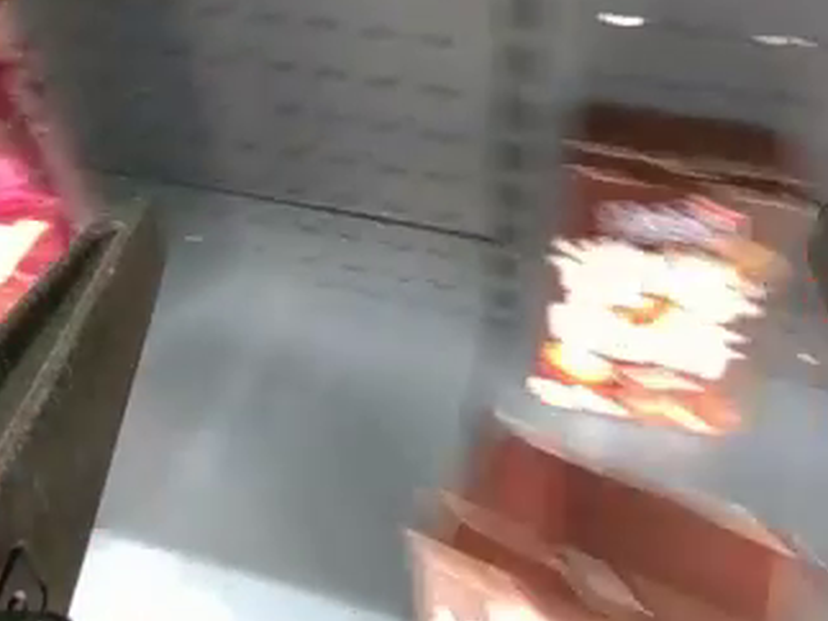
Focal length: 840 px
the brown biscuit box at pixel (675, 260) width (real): 92 millimeters
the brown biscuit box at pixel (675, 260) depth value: 339 millimeters
